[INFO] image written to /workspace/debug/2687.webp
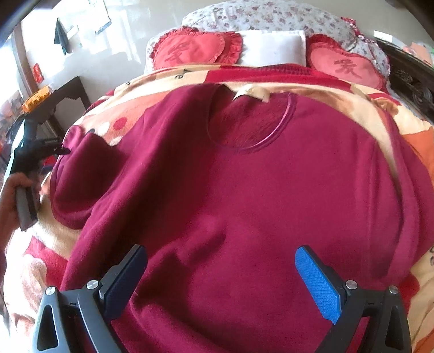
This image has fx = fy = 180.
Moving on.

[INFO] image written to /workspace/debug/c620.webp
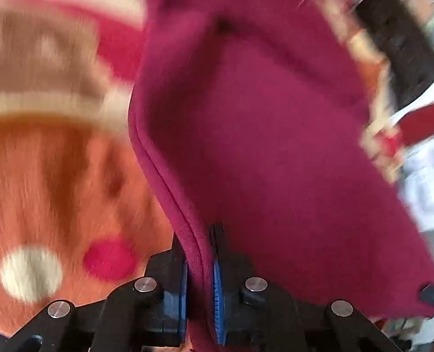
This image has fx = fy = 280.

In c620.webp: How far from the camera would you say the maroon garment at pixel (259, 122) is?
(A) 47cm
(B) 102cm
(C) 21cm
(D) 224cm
(C) 21cm
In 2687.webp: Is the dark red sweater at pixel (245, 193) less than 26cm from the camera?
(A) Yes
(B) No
(A) Yes
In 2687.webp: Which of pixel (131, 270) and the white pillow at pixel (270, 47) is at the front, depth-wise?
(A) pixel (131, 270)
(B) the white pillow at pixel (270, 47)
(A) pixel (131, 270)
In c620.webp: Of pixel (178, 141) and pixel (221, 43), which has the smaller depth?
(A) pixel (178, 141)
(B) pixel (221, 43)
(A) pixel (178, 141)
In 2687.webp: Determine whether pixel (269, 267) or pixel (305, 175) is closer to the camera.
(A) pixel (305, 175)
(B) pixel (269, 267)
(B) pixel (269, 267)
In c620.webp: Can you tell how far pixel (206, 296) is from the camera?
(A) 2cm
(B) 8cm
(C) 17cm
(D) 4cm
(B) 8cm
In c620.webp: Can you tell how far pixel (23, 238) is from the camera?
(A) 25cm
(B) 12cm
(B) 12cm
